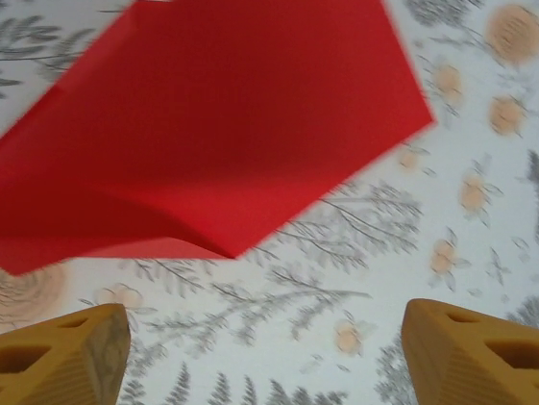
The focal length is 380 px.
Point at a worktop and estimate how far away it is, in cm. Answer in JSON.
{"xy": [492, 189], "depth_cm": 19.2}
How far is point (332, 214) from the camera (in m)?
0.176
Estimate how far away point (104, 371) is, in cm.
8.2
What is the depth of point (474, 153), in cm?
18.8
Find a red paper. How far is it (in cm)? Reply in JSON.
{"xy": [213, 131], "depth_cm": 14.8}
